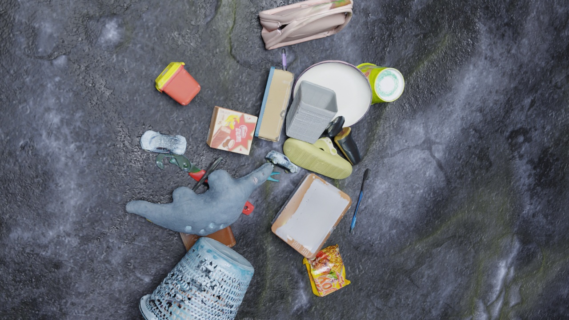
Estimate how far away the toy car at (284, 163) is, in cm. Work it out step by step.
Edges: (267, 153), (299, 170)
Physical size ≈ 9.1 cm
Size in pixels = √((299 - 267)² + (170 - 153)²) = 36 px
Focal length ≈ 410 px
Distance from the camera = focal length × physical size / size in pixels = 410 × 9.1 / 36 = 103.6 cm
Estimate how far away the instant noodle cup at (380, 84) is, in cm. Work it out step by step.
Edges: (356, 66), (402, 93)
Physical size ≈ 13.3 cm
Size in pixels = √((402 - 356)² + (93 - 66)²) = 53 px
Distance from the camera = focal length × physical size / size in pixels = 410 × 13.3 / 53 = 102.9 cm
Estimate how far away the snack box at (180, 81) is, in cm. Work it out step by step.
Edges: (163, 70), (193, 97)
Physical size ≈ 9.2 cm
Size in pixels = √((193 - 163)² + (97 - 70)²) = 40 px
Distance from the camera = focal length × physical size / size in pixels = 410 × 9.2 / 40 = 94.3 cm
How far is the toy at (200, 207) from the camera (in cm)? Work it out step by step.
Edges: (132, 213), (270, 163)
Physical size ≈ 34.6 cm
Size in pixels = √((270 - 132)² + (213 - 163)²) = 147 px
Distance from the camera = focal length × physical size / size in pixels = 410 × 34.6 / 147 = 96.5 cm
